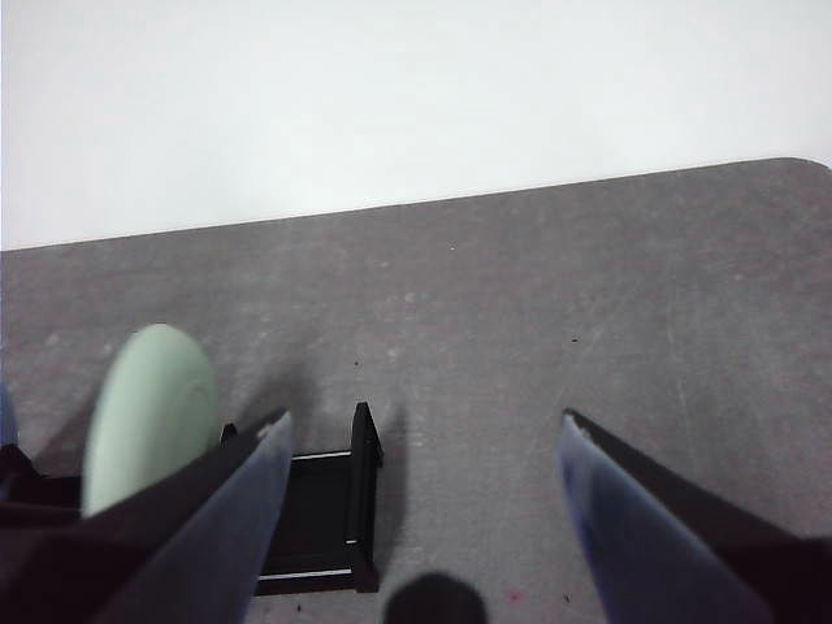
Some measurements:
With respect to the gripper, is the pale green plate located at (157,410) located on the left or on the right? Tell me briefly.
For the pale green plate located at (157,410), it's left.
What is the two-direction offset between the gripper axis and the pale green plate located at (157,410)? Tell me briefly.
The gripper should go 6.2 in left and 4.2 in down.
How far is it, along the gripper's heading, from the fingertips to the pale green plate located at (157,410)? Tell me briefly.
7.3 in.
